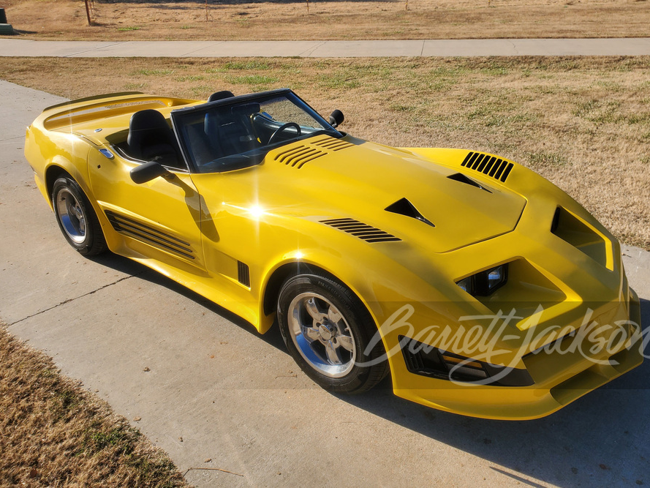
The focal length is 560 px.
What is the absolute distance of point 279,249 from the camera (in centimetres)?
290

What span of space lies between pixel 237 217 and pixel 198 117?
3.14 ft

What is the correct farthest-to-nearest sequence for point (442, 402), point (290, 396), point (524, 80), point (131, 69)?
point (131, 69)
point (524, 80)
point (290, 396)
point (442, 402)

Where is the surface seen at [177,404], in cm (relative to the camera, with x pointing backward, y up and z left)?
(-296, -85, 78)

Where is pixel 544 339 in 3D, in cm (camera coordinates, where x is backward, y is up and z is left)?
(-242, -42, -97)

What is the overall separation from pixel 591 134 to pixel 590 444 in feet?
18.6

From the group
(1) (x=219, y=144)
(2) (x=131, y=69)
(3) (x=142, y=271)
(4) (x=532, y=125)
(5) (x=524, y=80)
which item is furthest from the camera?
(2) (x=131, y=69)

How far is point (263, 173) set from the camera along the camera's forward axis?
343 cm

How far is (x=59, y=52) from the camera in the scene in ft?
51.8

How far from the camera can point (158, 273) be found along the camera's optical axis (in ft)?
14.1

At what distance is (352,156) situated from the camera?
145 inches

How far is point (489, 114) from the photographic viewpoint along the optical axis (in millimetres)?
8207

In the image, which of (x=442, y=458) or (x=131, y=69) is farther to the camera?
(x=131, y=69)

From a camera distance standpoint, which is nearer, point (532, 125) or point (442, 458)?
point (442, 458)

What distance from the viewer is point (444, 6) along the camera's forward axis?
24872 millimetres

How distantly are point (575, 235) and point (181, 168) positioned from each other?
2493 millimetres

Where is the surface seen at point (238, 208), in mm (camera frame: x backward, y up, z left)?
(-3162, 203, 488)

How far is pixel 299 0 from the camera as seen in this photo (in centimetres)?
3019

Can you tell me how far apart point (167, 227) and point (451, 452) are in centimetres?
216

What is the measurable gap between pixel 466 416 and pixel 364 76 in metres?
9.50

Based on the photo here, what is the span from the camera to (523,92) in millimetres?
9369

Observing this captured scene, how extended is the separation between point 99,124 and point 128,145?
61cm
